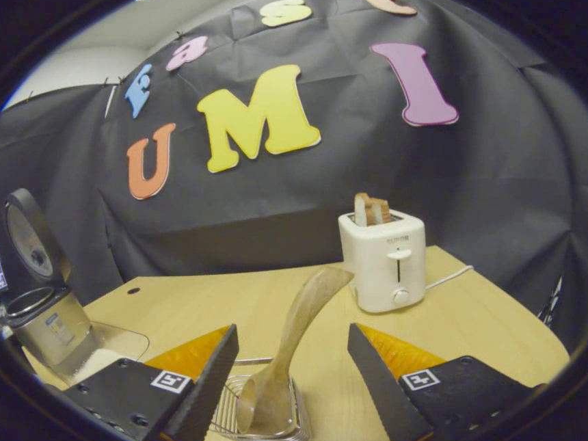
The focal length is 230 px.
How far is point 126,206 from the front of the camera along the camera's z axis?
0.80m

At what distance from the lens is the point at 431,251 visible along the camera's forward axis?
507 mm

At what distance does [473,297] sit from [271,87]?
0.74 meters

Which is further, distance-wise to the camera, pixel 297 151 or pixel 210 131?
pixel 210 131

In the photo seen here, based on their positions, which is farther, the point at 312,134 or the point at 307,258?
the point at 307,258

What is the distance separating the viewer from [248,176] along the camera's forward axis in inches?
24.11

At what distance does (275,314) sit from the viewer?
38.7cm

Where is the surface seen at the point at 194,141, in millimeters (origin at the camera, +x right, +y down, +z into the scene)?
(-328, -311, 666)

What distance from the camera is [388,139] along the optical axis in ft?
1.53

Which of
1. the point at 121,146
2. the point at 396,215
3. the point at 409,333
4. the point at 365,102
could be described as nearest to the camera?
the point at 409,333

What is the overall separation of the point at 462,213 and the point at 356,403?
1.788 ft

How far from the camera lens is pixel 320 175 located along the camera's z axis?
54.3 cm

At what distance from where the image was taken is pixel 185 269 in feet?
2.51

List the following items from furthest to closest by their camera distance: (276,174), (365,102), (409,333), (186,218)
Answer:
(186,218) > (276,174) > (365,102) > (409,333)

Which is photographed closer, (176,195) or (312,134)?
(312,134)

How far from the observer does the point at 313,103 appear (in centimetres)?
50.7

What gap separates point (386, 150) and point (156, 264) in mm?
952

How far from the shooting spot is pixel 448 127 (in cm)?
40.9

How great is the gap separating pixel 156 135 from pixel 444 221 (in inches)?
41.32

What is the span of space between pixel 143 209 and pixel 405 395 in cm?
98.4

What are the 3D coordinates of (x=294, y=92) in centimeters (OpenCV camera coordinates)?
(0.4, -39.4, 51.7)

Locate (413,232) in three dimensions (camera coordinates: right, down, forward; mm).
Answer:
(182, 15, 308)

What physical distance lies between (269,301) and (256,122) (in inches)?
20.74
